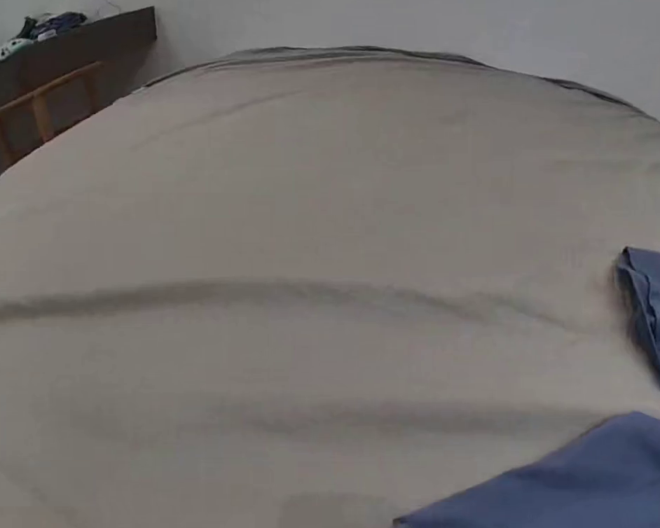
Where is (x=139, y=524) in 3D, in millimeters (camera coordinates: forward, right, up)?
(139, -91, -106)

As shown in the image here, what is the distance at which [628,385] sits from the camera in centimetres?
17.8

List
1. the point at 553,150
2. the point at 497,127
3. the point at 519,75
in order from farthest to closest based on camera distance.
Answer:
the point at 519,75
the point at 497,127
the point at 553,150

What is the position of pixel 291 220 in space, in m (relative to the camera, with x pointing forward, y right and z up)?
(0.323, -0.031, 0.036)

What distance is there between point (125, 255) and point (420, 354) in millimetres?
244

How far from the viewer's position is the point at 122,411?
188 millimetres

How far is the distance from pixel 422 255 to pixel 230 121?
417mm

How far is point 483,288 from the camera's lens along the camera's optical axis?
24.7cm

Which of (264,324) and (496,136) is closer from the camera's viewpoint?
(264,324)

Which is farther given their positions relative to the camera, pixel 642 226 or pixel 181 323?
pixel 642 226

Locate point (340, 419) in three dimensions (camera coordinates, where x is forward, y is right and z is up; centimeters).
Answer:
(17.6, 0.3, -7.2)

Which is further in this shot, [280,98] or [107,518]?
[280,98]

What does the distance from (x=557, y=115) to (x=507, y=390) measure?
2.204 ft

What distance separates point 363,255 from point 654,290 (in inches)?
8.48

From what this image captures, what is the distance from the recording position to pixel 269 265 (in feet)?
0.90

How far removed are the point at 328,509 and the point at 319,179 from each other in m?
0.30

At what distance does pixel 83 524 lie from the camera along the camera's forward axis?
5.46 inches

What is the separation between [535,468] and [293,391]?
121 mm

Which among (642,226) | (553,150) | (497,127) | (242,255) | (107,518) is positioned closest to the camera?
(107,518)

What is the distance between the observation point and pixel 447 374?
0.634ft

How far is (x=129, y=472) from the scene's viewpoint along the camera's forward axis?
0.16 m

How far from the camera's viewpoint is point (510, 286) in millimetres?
249

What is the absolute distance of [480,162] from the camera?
1.381 ft
